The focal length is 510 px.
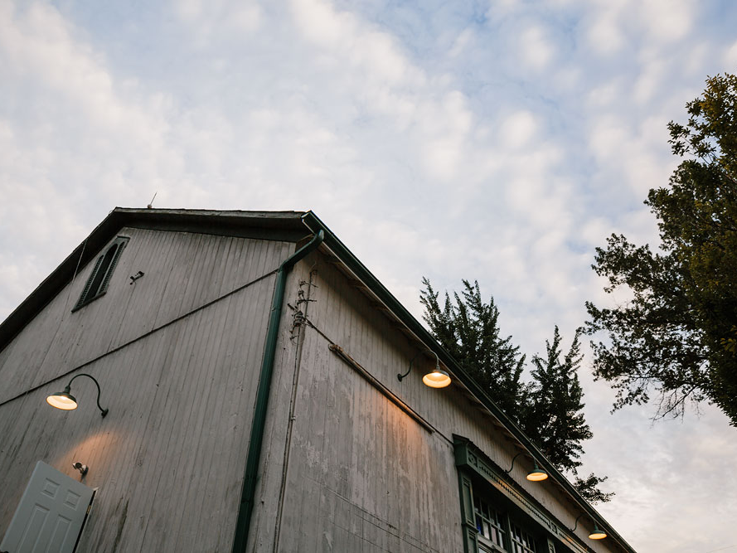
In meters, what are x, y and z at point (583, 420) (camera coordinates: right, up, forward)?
(8.46, -5.69, 20.25)

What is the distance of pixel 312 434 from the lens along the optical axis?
5702 mm

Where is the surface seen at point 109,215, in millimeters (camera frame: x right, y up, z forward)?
(-5483, 1299, 10945)

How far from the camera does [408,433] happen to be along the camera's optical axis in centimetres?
761

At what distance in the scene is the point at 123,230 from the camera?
10.8 metres

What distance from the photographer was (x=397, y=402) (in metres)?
7.61

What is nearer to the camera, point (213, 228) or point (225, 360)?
point (225, 360)

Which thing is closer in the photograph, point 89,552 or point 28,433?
point 89,552

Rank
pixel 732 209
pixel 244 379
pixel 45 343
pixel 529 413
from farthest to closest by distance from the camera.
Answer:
1. pixel 529 413
2. pixel 45 343
3. pixel 732 209
4. pixel 244 379

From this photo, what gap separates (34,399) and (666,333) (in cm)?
1479

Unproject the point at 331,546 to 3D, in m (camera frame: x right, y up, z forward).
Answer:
(-0.39, -2.81, 5.35)

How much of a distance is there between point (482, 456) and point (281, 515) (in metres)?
5.32

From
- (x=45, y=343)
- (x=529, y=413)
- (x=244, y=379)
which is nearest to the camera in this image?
(x=244, y=379)

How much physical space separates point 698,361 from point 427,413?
919 cm

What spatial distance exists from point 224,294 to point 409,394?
10.6 ft

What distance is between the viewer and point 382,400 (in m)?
7.33

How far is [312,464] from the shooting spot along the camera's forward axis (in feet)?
18.1

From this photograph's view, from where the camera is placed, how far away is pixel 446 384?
6947 mm

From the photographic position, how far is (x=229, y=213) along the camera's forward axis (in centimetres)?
783

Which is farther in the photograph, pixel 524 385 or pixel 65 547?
pixel 524 385

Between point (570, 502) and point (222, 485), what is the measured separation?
440 inches

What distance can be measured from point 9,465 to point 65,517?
326 cm

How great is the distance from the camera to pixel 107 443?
681cm
